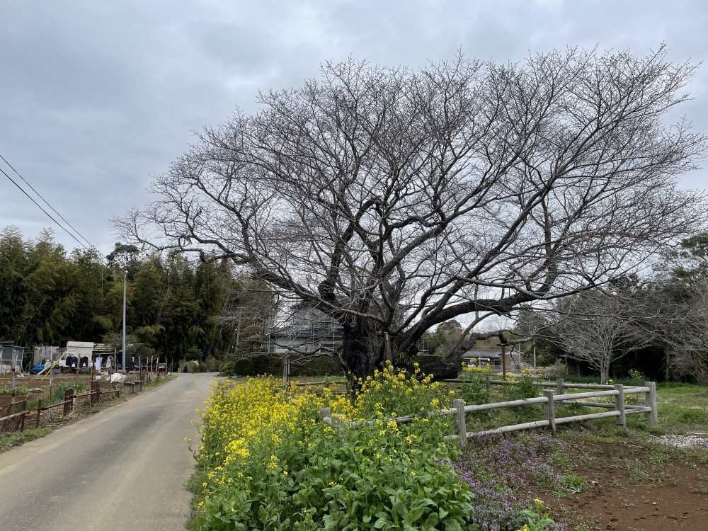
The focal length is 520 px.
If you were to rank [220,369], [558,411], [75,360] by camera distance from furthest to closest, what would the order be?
1. [220,369]
2. [75,360]
3. [558,411]

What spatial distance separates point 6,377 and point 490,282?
28.4 metres

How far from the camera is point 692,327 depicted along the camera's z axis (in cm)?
2102

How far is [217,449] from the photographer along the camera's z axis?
6.95 m

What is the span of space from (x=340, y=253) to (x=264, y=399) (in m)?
2.71

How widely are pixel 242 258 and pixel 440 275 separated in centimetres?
363

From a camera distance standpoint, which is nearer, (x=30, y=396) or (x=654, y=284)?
(x=654, y=284)

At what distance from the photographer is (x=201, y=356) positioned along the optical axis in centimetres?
4478

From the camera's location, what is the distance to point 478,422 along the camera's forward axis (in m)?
8.39

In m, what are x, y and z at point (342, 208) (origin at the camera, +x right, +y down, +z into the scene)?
(-0.20, -0.98, 8.89)

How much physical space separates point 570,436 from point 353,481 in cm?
523

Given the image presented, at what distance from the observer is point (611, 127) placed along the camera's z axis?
7992 mm

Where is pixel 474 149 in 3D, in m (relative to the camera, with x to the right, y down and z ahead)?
(2.02, -1.96, 8.73)

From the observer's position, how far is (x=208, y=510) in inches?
170

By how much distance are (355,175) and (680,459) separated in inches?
242

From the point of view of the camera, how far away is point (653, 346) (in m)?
28.5

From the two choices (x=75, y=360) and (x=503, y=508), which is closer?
(x=503, y=508)

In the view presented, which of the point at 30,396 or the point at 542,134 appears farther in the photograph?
the point at 30,396

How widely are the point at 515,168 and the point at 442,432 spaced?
5.35 meters

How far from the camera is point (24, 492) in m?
6.07

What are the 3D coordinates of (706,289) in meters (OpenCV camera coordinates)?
(13.00, 0.87, 19.12)

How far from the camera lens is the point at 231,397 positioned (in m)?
8.92

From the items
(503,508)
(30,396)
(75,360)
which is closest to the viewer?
(503,508)
